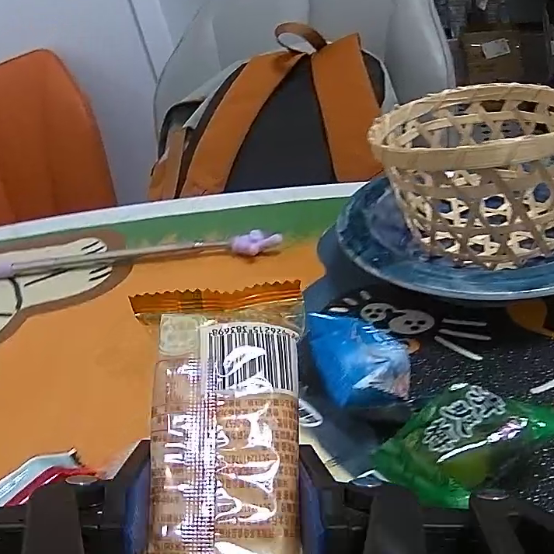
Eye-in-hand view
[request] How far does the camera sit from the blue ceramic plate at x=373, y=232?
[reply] 28.7 centimetres.
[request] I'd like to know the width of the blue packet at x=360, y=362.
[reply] 3.7 centimetres.
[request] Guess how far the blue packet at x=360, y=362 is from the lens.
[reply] 21.1 centimetres.
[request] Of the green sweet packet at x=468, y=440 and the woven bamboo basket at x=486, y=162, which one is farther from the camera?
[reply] The woven bamboo basket.
